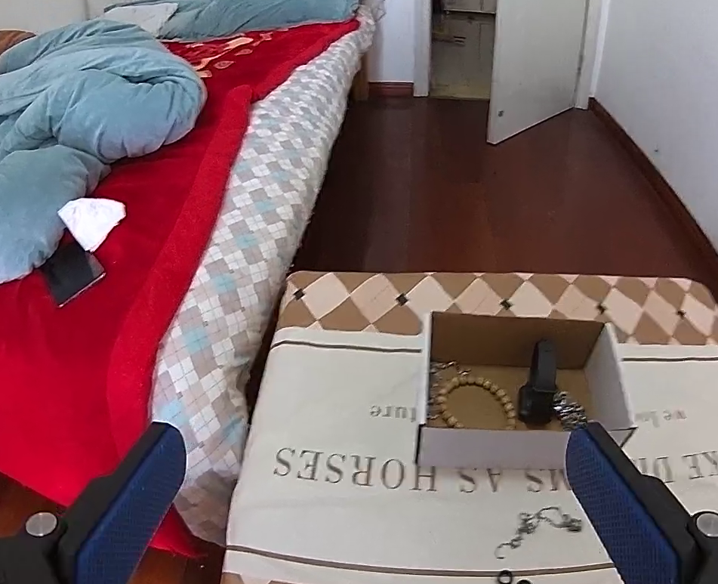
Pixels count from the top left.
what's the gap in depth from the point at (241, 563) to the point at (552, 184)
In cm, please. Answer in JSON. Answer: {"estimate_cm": 126}
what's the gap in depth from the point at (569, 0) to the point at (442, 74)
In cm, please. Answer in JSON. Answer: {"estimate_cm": 91}
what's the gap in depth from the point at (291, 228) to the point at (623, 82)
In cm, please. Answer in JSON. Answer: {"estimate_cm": 105}
